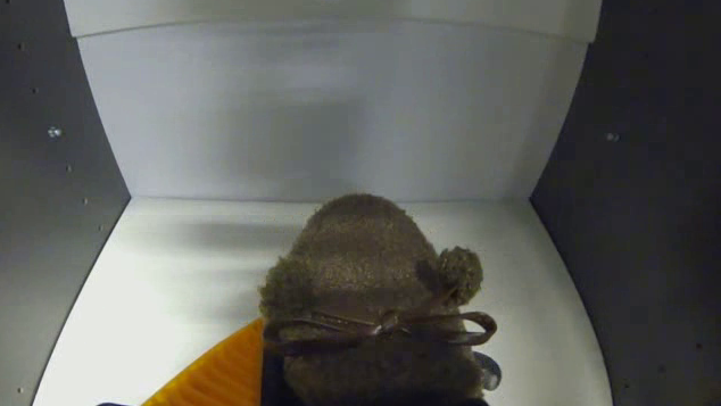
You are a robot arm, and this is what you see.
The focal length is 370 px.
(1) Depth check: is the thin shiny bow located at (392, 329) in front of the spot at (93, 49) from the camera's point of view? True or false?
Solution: true
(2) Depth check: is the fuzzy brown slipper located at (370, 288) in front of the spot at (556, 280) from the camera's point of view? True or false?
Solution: true
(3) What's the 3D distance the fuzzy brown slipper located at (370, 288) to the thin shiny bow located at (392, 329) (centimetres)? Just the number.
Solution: 1.9
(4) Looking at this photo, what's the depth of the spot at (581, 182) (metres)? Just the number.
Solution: 0.214
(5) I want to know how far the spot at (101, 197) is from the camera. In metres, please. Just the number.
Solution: 0.214
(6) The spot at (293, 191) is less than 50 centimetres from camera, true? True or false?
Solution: true
